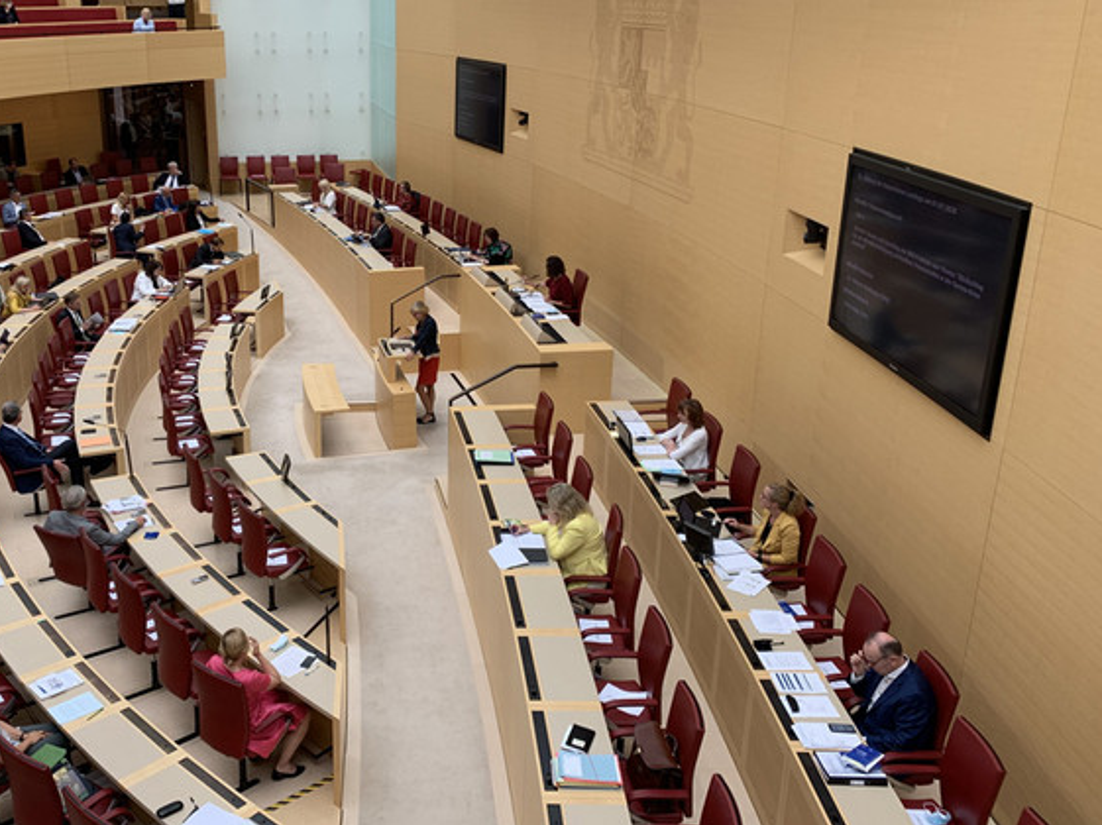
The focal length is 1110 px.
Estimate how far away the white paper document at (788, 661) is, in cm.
596.5
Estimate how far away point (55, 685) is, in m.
6.258
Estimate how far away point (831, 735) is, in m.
5.344
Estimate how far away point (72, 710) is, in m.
6.031
